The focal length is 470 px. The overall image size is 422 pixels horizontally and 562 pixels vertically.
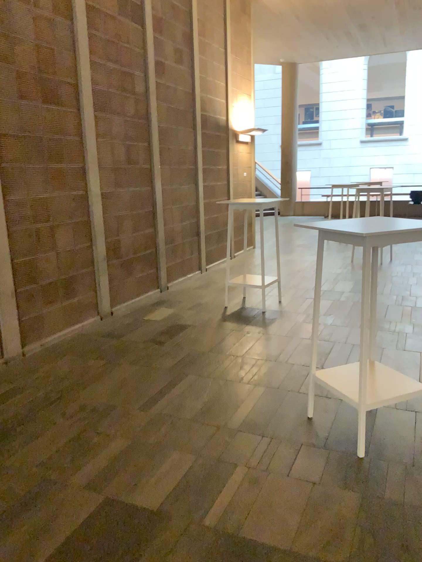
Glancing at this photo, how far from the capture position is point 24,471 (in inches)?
94.6

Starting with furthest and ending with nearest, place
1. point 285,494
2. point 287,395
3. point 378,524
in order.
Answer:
point 287,395 → point 285,494 → point 378,524

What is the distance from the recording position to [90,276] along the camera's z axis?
4727 mm

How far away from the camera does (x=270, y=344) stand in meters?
4.09

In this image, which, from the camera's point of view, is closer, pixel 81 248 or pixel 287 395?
pixel 287 395

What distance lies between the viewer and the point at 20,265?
3826mm

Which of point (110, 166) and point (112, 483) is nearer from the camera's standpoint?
point (112, 483)

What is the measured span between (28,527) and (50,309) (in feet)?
7.97

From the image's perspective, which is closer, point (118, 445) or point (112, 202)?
point (118, 445)

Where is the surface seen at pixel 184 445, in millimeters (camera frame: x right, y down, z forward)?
(-151, 922, 2600)

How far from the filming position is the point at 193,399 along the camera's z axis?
3123 mm

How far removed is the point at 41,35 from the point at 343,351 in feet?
11.9

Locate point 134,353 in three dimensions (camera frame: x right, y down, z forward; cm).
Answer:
(-65, 62, 394)

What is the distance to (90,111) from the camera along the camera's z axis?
4.64 m

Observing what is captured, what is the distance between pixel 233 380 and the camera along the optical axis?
134 inches

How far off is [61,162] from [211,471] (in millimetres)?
3094

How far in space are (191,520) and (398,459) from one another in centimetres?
112

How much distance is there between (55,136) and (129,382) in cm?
229

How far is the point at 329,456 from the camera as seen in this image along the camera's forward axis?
8.05 feet

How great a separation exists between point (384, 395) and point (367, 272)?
0.72 m

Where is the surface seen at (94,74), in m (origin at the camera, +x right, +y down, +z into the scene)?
(-1.17, -2.04, 4.66)

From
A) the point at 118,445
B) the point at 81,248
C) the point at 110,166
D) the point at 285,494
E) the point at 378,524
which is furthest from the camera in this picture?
the point at 110,166

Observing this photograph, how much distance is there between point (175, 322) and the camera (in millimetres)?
4664
